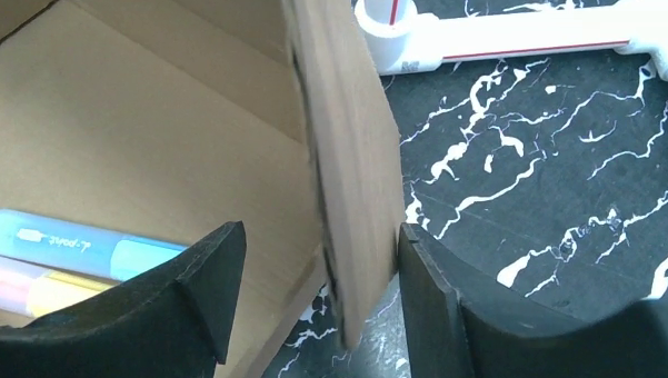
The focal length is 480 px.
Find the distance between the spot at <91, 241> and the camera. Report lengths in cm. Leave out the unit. 24.6
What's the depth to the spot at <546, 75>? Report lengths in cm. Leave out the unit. 29.9
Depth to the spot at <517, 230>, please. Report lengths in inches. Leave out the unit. 10.4
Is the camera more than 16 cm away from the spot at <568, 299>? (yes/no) yes
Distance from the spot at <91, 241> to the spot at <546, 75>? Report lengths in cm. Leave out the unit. 28.0
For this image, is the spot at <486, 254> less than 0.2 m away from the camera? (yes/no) no
